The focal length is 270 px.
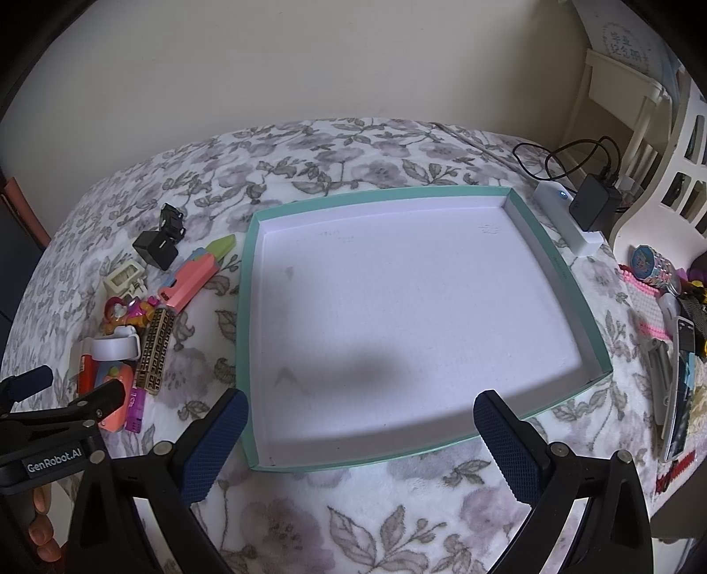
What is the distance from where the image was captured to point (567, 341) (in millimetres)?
195

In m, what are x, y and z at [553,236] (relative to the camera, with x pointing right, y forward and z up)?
(0.239, 0.262, 0.092)

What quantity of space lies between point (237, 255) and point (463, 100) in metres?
0.499

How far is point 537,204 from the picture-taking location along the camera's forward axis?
0.288m

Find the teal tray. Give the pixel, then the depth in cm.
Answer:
(248, 283), 21.4 cm

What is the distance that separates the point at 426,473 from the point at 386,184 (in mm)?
298

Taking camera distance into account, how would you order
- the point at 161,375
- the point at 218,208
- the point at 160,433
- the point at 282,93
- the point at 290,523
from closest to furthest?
the point at 290,523, the point at 160,433, the point at 161,375, the point at 218,208, the point at 282,93

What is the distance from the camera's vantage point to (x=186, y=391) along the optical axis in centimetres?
18.9

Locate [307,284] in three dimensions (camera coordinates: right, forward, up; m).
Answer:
(-0.044, 0.232, 0.024)

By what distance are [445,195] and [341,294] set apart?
157 mm

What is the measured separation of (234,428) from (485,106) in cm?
61.9

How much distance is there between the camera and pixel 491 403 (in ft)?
0.293

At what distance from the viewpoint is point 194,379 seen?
7.67 inches

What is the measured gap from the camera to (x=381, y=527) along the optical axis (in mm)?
139

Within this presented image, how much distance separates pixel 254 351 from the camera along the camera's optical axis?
201mm

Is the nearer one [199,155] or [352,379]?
[352,379]

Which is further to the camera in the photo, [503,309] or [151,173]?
[151,173]

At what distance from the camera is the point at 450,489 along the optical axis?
15.0 cm
